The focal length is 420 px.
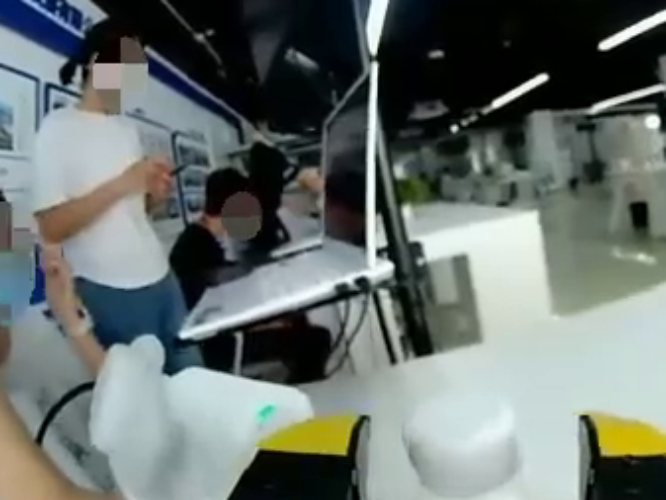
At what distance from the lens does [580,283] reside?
2893mm

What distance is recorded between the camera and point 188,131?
3929 mm

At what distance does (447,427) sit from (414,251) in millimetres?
545

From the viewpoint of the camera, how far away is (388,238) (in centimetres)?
62.2

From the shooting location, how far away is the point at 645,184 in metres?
3.50

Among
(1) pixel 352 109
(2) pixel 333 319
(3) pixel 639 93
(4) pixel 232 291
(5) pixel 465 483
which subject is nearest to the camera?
(5) pixel 465 483

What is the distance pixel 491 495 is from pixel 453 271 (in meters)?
2.03

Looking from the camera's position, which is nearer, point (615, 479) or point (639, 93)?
point (615, 479)

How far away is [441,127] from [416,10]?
152.8 cm

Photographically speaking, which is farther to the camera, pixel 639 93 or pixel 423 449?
pixel 639 93

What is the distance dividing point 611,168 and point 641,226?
0.78m

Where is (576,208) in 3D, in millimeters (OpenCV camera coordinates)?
(2731, -472, 4148)

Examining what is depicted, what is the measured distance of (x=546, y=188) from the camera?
14.646 ft

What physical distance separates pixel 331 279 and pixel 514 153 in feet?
15.54

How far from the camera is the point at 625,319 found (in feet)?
1.57

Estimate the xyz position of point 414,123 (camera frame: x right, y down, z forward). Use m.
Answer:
(0.930, -1.524, 4.807)

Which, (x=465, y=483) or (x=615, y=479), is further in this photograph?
(x=465, y=483)

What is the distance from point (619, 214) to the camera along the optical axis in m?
3.86

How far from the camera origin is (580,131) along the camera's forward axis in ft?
13.99

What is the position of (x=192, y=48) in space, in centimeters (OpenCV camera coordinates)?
(-162.5, -202.6, 390.4)

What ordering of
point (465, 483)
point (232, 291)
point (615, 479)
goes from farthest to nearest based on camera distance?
point (232, 291) → point (465, 483) → point (615, 479)

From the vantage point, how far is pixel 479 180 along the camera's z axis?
467.1cm

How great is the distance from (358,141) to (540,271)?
172.3 cm
